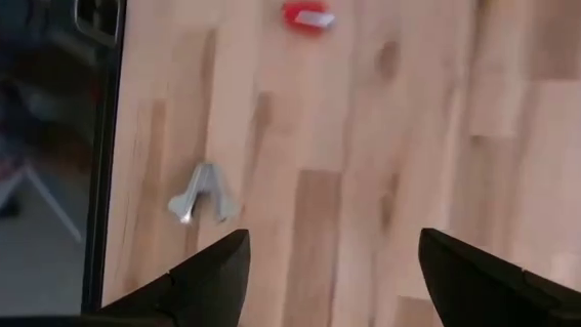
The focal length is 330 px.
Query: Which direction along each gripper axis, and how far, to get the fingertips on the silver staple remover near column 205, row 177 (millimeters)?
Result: left: 106mm, then down: 47mm, then forward: 197mm
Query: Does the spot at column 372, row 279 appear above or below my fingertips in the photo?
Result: below
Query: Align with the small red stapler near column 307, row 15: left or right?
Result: left
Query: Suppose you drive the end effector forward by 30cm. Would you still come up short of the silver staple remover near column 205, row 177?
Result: no
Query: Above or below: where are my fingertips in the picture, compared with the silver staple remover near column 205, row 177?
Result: below
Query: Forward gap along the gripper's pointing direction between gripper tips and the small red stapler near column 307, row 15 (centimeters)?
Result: ~21.8cm
